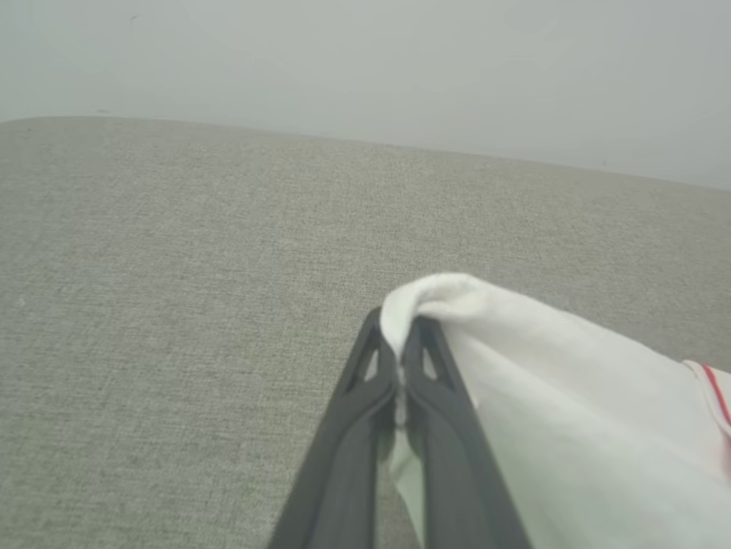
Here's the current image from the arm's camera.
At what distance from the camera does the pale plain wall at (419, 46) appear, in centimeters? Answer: 52.2 cm or so.
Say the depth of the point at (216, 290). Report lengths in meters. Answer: 0.238 m, roughly.
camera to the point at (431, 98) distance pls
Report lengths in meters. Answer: I'd estimate 0.555 m.
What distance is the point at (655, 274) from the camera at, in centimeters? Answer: Estimated at 26.8 cm.
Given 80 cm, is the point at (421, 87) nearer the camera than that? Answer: yes
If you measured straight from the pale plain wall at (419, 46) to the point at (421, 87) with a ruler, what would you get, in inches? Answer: Looks like 1.7 in.
